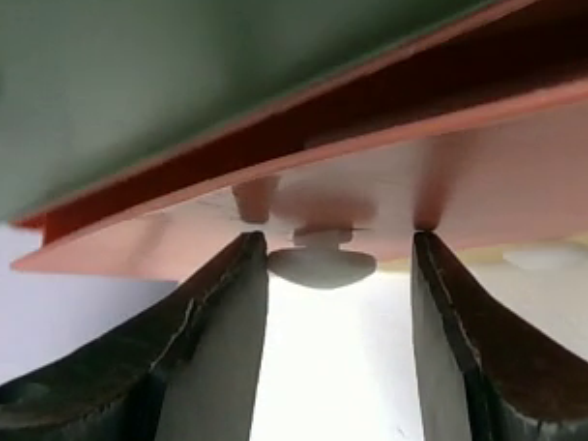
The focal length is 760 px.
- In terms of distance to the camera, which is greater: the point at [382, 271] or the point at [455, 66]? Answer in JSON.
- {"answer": "point at [382, 271]"}
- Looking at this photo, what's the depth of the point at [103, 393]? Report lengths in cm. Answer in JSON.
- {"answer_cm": 7.7}
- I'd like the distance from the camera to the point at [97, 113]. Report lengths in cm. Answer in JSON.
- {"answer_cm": 10.9}
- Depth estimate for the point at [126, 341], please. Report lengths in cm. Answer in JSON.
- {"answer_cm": 9.6}
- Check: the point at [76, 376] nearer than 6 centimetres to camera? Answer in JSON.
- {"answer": false}
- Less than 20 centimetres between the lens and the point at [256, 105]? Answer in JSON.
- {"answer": true}
